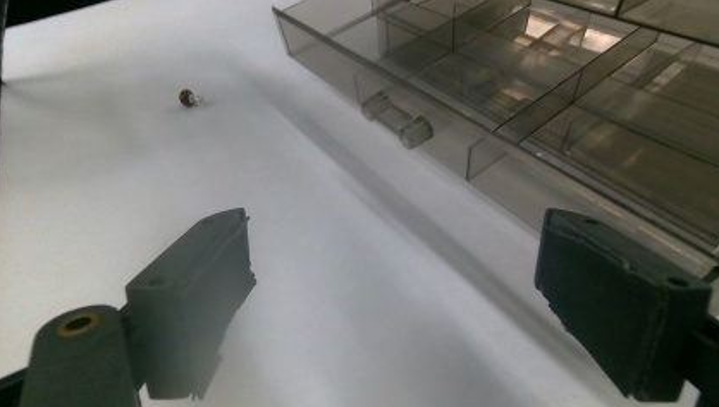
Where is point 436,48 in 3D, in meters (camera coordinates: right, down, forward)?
(0.047, -0.095, 0.228)

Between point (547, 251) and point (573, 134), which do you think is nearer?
point (547, 251)

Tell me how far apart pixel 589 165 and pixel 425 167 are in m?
0.08

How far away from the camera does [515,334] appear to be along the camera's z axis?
5.29 inches

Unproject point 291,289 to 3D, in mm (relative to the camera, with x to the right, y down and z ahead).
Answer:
(-28, 36, 156)

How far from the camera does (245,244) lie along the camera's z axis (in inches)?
3.79

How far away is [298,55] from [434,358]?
0.587 ft

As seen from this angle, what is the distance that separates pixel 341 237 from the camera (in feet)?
0.56

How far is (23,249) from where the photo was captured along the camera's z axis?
18.7 cm

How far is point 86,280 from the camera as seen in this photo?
170mm

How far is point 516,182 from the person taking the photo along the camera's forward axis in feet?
0.42

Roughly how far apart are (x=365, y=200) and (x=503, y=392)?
0.10 meters

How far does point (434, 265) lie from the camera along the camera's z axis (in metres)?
0.16

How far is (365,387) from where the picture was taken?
0.419 feet

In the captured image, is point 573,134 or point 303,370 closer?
point 303,370

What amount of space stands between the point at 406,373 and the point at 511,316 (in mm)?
45

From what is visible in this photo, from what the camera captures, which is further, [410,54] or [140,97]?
[140,97]

